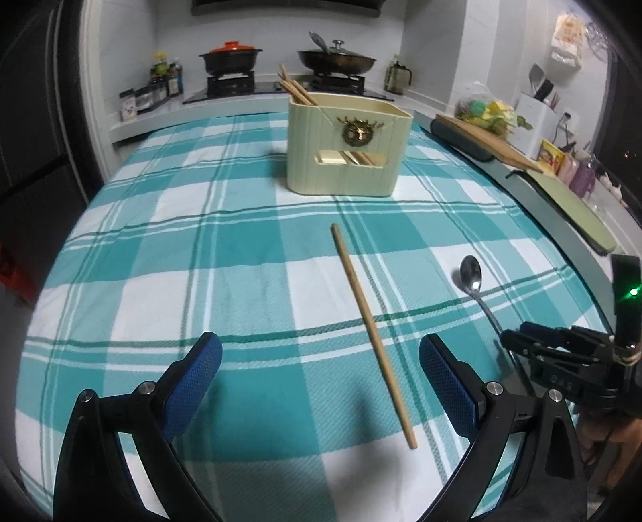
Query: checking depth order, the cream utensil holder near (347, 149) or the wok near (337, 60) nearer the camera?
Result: cream utensil holder
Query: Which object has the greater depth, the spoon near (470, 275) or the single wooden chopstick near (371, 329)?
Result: spoon
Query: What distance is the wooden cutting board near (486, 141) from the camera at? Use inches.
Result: 18.4
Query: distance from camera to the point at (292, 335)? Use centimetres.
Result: 18.9
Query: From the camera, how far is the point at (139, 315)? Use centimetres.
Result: 18.1
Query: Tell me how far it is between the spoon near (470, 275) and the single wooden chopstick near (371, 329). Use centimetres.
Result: 12.9
